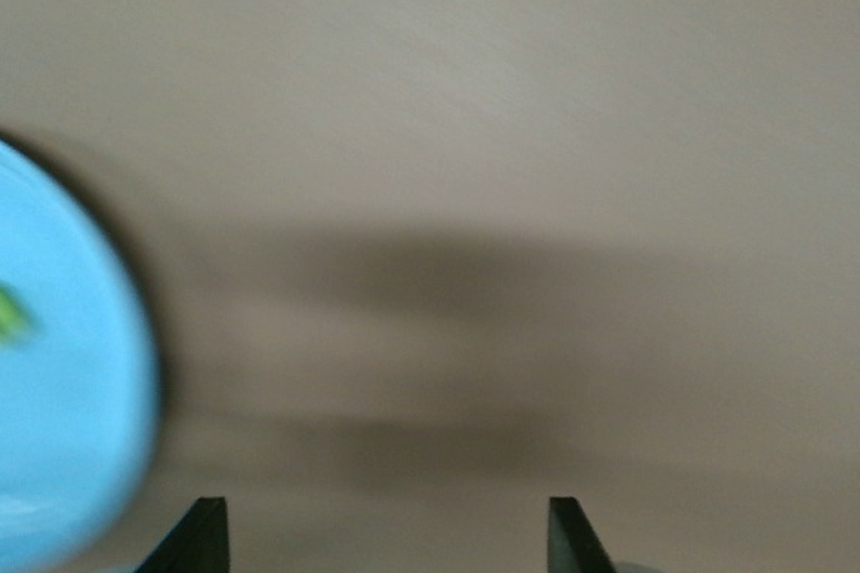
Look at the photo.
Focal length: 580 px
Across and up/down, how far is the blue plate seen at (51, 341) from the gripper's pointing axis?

14.3 cm to the left / 3.7 cm up

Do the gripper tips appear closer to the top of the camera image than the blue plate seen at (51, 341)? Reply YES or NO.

NO

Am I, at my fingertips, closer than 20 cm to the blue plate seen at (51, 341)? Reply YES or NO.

YES

